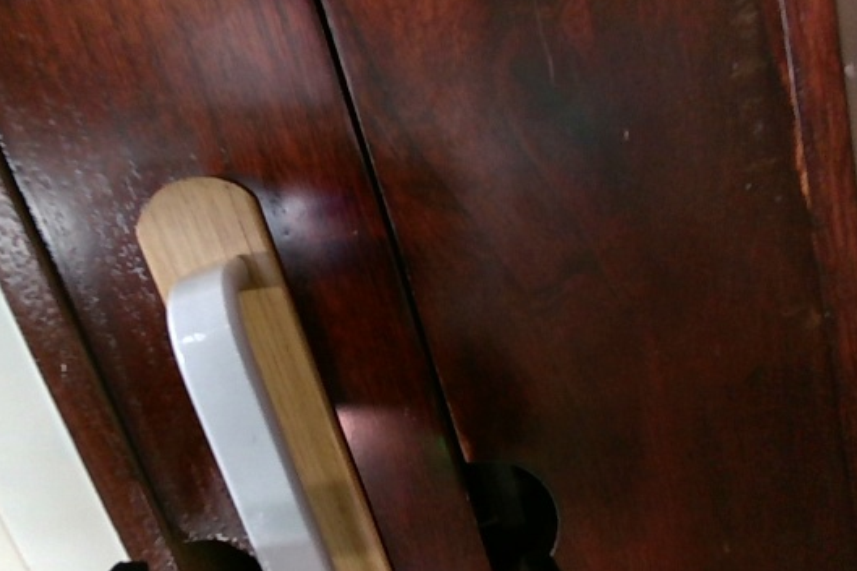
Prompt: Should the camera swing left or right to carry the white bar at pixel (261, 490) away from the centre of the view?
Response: Right.

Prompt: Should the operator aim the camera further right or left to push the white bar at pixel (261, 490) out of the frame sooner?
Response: Right.

